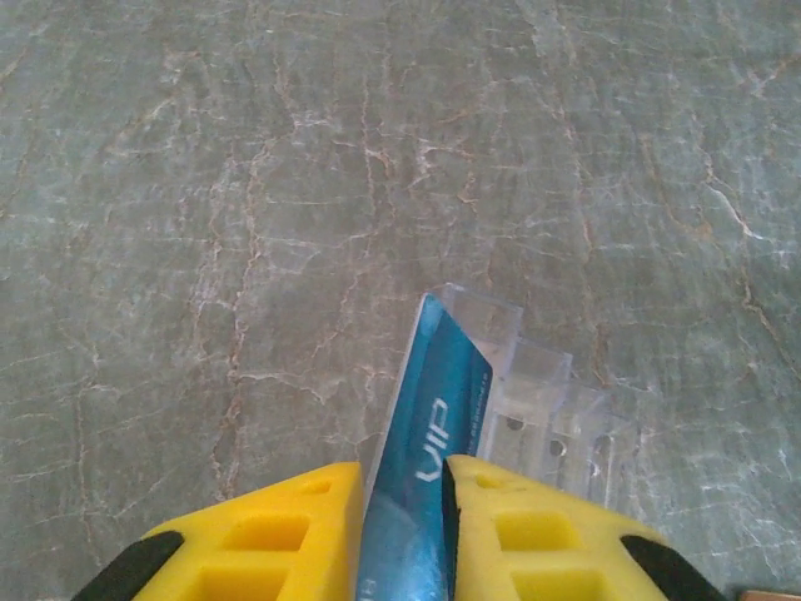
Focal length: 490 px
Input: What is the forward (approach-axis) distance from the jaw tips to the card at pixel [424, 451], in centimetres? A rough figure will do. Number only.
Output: 2
